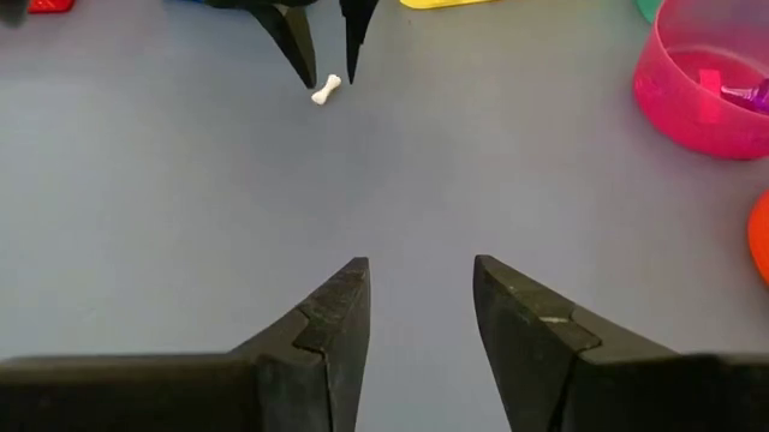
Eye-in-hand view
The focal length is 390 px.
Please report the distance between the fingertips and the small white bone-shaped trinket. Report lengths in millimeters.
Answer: That's about 198 mm.
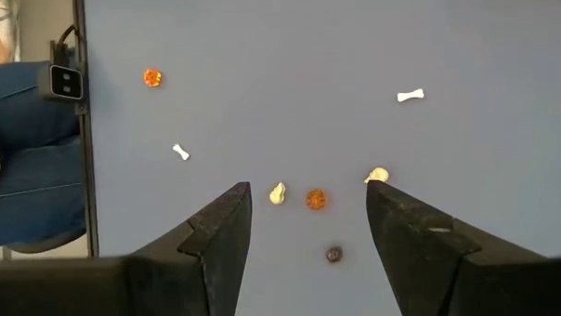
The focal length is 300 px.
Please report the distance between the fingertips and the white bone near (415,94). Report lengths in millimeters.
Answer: That's about 244 mm.
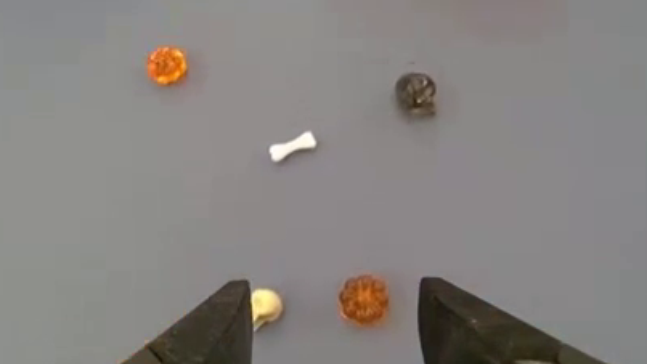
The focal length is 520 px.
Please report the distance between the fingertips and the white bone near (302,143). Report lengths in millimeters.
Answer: That's about 179 mm.
